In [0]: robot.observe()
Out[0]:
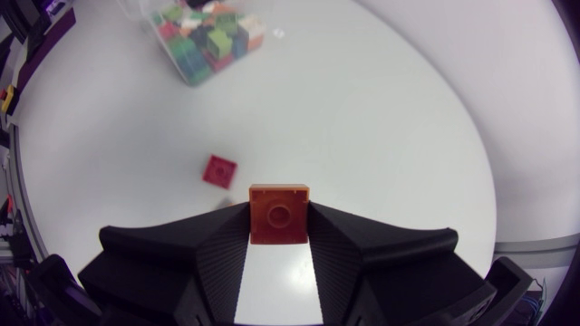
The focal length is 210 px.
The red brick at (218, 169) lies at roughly 22 cm from the camera.
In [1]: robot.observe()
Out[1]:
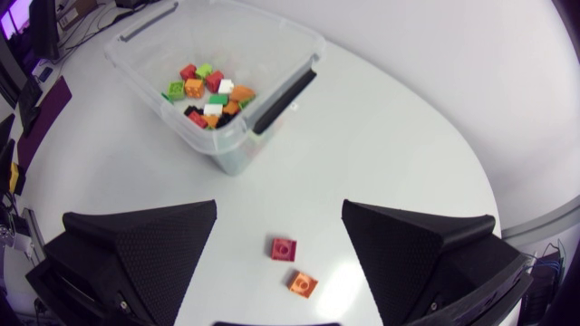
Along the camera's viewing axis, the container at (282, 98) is 19 cm out.
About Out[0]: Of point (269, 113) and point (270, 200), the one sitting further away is point (269, 113).
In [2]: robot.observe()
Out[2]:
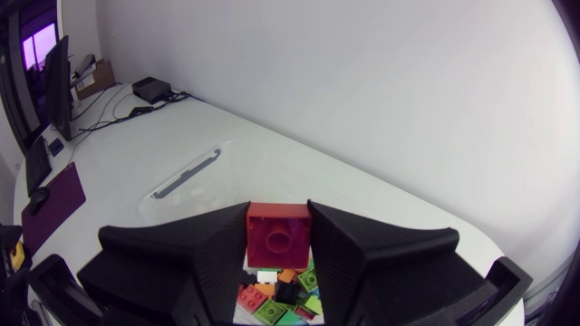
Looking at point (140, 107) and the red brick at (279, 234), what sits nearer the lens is the red brick at (279, 234).
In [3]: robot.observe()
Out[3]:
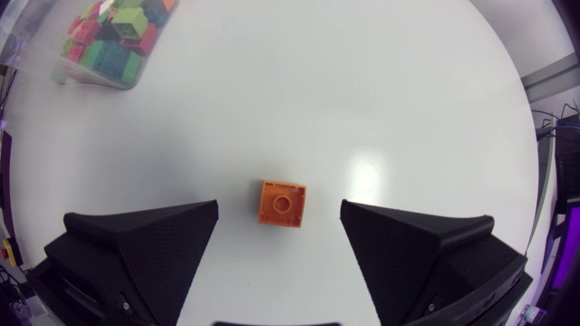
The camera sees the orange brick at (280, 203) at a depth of 15 cm.
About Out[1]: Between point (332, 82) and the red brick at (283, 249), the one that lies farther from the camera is point (332, 82).
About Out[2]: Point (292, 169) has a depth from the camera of 52 cm.
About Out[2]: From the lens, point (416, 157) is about 44 cm away.
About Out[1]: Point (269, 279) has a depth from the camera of 26 cm.
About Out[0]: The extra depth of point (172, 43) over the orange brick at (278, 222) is 7 cm.
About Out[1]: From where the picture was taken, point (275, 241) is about 27 cm away.
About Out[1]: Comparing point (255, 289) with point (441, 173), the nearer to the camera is point (255, 289).
